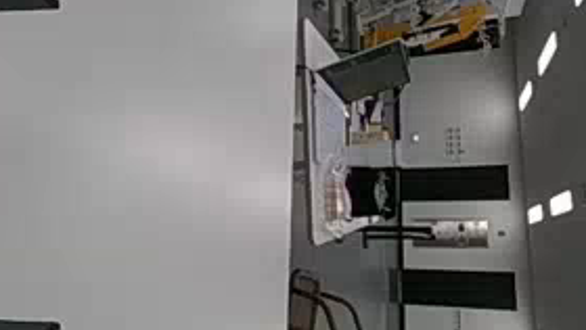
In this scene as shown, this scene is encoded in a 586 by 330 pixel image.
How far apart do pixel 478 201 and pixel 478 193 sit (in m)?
0.14

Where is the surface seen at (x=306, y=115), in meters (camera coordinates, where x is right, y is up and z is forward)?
(0.033, 0.124, 1.147)

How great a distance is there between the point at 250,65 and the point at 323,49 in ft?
2.84

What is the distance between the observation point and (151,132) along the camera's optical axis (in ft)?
1.03

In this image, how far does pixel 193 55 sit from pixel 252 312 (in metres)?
0.28

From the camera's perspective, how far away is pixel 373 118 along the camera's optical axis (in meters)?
1.92

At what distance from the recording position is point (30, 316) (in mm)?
219

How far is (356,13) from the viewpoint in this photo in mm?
5468

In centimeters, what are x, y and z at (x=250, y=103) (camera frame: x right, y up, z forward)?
(-4.8, 6.9, 50.5)

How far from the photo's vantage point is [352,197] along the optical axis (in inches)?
62.21

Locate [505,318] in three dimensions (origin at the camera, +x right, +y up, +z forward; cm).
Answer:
(349.8, -254.3, 762.4)

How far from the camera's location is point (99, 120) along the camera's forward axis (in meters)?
0.26

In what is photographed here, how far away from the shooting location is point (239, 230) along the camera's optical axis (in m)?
0.46

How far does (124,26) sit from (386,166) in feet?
4.26

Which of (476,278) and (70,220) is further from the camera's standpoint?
(476,278)

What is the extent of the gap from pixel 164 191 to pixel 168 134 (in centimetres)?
4.2

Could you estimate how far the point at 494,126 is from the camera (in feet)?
25.43

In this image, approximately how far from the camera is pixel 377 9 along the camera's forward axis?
17.352ft

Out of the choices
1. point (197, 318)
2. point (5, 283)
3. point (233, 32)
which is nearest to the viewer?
point (5, 283)

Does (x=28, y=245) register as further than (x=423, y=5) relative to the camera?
No

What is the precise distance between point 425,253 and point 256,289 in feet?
26.42

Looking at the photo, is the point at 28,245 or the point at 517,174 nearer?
the point at 28,245

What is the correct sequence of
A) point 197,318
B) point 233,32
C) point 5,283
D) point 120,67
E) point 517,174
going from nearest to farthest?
point 5,283, point 120,67, point 197,318, point 233,32, point 517,174
